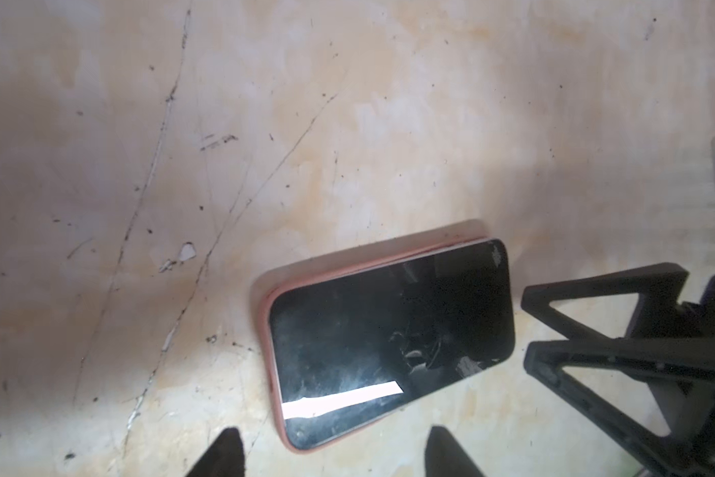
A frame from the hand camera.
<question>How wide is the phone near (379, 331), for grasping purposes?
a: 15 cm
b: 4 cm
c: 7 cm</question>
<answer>c</answer>
